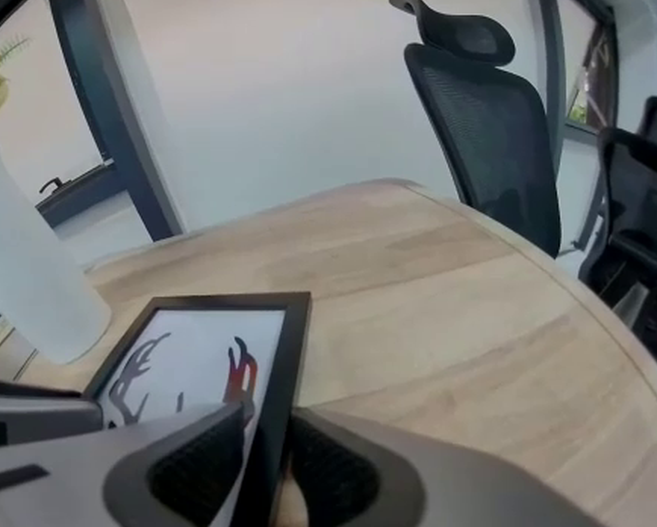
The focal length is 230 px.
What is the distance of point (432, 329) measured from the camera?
5.49 inches

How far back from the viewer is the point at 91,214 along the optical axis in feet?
1.653

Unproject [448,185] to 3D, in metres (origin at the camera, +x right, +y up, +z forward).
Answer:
(0.462, 0.299, 0.856)

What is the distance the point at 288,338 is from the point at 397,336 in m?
0.067

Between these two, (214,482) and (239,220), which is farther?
(239,220)

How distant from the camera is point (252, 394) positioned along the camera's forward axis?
0.103 metres

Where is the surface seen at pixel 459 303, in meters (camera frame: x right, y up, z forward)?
(0.093, -0.026, 0.157)

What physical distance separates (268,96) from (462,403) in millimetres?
746

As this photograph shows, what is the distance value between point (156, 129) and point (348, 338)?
751mm

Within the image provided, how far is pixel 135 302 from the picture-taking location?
188 millimetres

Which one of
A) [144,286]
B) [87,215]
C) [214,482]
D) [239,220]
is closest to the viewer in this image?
[214,482]

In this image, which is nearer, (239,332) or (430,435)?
(430,435)

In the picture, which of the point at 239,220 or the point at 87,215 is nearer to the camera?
the point at 239,220

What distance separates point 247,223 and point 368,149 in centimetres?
55.4

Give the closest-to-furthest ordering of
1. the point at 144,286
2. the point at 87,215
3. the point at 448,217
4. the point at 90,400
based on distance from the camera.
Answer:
the point at 90,400 → the point at 144,286 → the point at 448,217 → the point at 87,215

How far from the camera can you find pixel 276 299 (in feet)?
0.510

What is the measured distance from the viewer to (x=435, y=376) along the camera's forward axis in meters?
0.113

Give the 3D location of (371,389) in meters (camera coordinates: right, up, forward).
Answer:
(0.025, -0.064, 0.109)

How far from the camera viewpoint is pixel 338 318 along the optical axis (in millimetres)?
152

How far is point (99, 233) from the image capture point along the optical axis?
21.34 inches

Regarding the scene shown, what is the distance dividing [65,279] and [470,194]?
1.704 ft

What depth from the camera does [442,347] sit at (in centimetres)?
12.8

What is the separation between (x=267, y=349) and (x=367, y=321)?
2.64 inches
